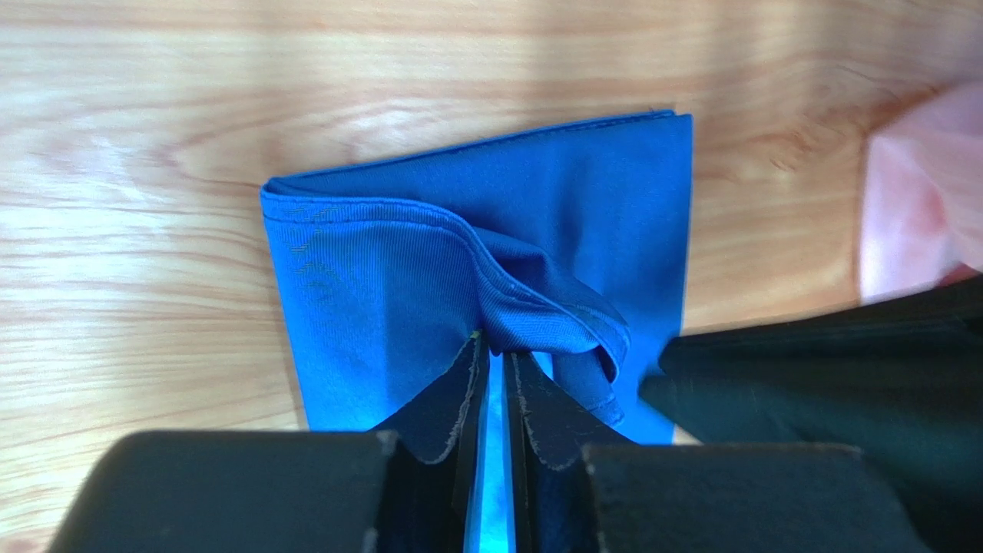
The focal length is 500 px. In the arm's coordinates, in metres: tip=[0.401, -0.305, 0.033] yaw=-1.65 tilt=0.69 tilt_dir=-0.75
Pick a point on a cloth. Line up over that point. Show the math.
Cloth: at (510, 235)
Going straight down, the gripper lands at: (470, 321)
Offset right in the image ≈ 0.011 m
Offset up in the image ≈ 0.029 m
Image right, in the arm's axes = (cos(yaw), sin(yaw)) = (cos(-1.65), sin(-1.65)) = (-0.079, -0.997)
Image up, in the arm's axes = (-sin(yaw), cos(yaw)) = (0.997, -0.079)
Move = offset right × image right + offset up × image up = 0.011 × (-0.079, -0.997) + 0.029 × (0.997, -0.079) = (0.028, -0.013) m
Target = tip + move = (0.401, -0.305) + (0.028, -0.013) = (0.429, -0.318) m
Distance to move = √(0.028² + (-0.013)²) = 0.031 m
Lined up already (within 0.02 m)? 0.031 ≥ 0.02, so no
